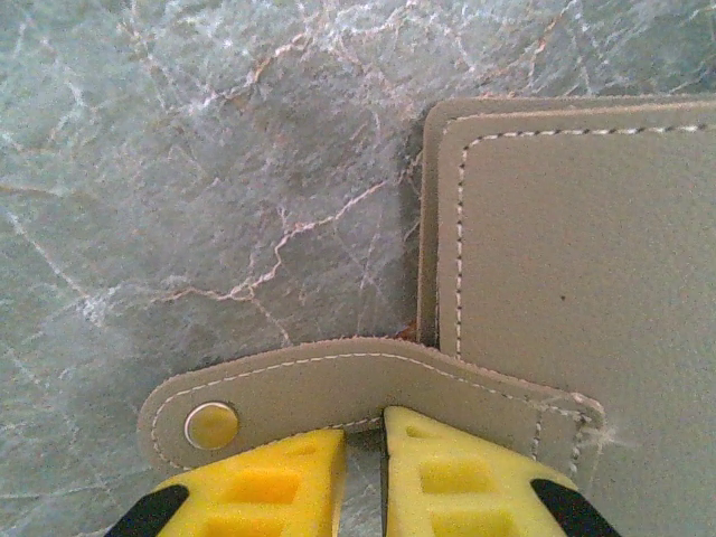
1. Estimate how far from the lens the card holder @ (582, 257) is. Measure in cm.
7.0 cm.
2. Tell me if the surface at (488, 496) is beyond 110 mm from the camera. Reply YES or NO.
NO.
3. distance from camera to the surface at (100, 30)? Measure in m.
0.065 m.
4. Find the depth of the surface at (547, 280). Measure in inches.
2.9 in.
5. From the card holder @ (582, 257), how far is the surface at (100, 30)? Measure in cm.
8.2 cm.
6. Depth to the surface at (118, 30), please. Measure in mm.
66 mm.
